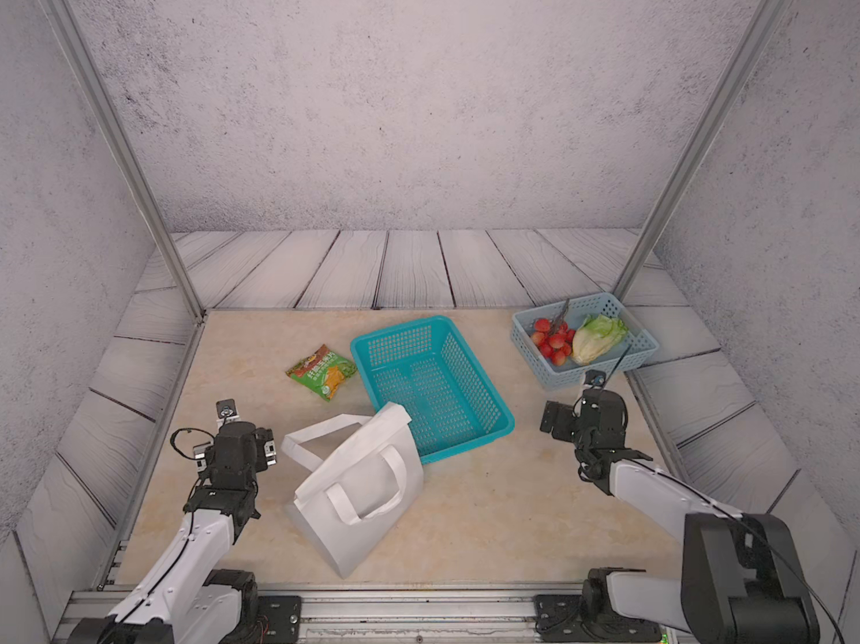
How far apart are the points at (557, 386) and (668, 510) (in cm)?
53.2
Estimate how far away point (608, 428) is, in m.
0.70
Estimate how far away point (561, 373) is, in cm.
98.9
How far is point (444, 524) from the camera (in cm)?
85.6
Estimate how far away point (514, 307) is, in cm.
126.9
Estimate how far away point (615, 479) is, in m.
0.63
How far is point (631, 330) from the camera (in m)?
1.11
